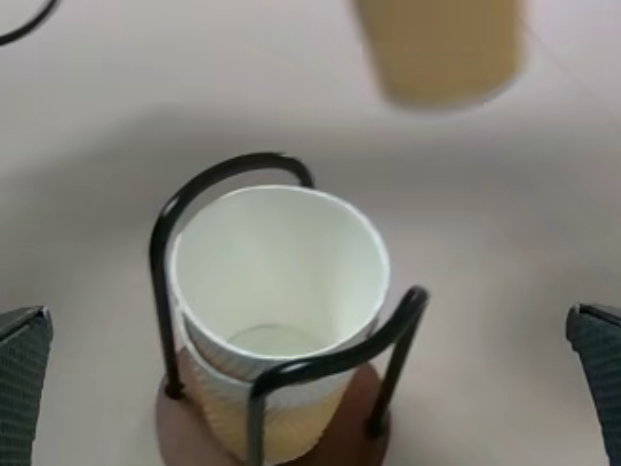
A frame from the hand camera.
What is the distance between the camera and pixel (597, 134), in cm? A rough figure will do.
The camera is 47 cm from pixel (597, 134).
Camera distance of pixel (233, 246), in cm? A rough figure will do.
Pixel (233, 246) sits about 27 cm away.
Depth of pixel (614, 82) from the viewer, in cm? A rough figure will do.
51 cm or so.
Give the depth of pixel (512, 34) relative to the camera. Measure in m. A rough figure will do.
It's 0.30 m away.
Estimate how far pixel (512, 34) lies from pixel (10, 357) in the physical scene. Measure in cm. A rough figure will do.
Around 26 cm, point to point.
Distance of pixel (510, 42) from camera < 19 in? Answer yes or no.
Yes
